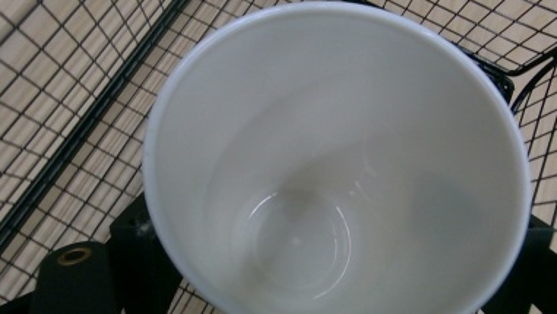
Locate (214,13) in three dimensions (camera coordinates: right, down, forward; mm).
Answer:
(-39, -88, 196)

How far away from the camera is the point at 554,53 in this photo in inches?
6.38

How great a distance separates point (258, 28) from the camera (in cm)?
6.3

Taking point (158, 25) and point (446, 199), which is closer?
point (446, 199)

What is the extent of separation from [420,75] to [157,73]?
0.514 feet

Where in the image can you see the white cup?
[335, 168]

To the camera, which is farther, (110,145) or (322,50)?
(110,145)

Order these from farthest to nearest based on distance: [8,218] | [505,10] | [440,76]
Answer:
[505,10], [8,218], [440,76]

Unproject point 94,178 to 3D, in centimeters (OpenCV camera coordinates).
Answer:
(-9.5, 1.1, 16.4)

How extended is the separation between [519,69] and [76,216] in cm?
25.8

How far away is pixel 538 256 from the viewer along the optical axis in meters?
0.067

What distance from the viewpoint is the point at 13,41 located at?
179 millimetres

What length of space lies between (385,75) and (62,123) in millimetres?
171

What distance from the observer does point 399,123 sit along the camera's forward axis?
7.6cm

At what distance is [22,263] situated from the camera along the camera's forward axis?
0.151 metres

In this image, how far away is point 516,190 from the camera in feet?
0.171

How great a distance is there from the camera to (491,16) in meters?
0.212

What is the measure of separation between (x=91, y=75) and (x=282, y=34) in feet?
0.513
